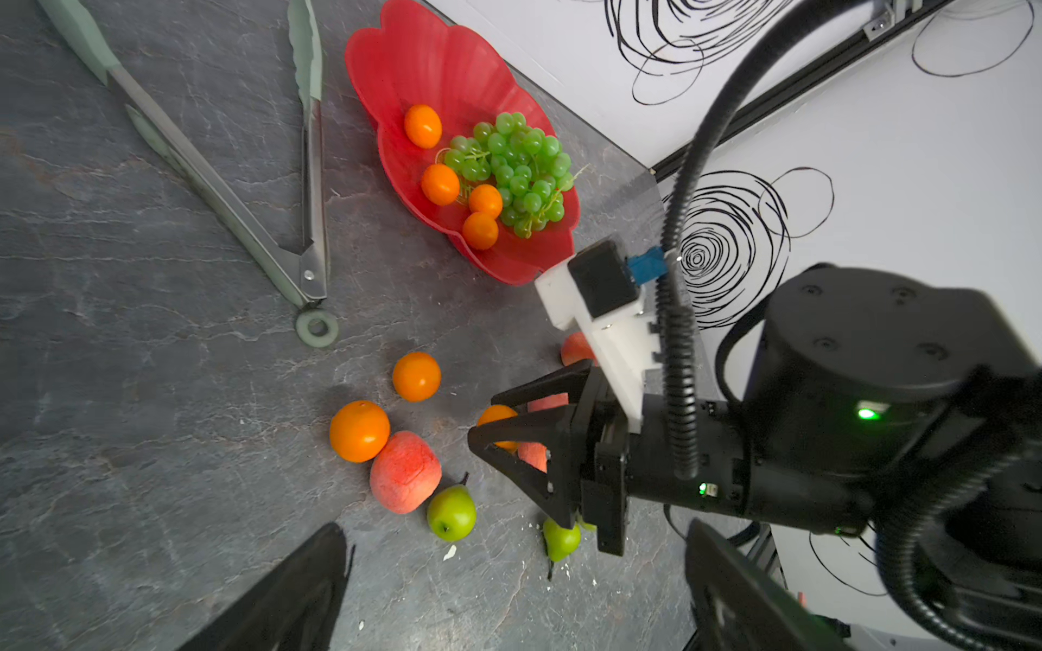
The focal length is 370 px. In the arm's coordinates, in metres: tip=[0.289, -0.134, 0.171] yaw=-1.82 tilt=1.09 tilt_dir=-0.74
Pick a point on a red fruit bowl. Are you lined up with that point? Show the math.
Red fruit bowl: at (414, 62)
Where the gripper would land if lowered vertically: (313, 526)
Error right in the picture ≈ -0.001 m
Error up in the picture ≈ 0.349 m
Picture right, in the arm's axes = (cos(yaw), sin(yaw)) = (cos(-1.82), sin(-1.82)) = (-0.247, -0.969)
Picture up, in the arm's axes = (-sin(yaw), cos(yaw)) = (0.969, -0.247)
Move = error right × picture right + error up × picture up = -0.001 × (-0.247, -0.969) + 0.349 × (0.969, -0.247) = (0.338, -0.085) m
Goal = tip + move = (0.289, -0.134) + (0.338, -0.085) = (0.627, -0.219) m
Distance to move = √(0.338² + (-0.085)²) = 0.349 m
Lined up (within 0.02 m)? 0.349 ≥ 0.02, so no
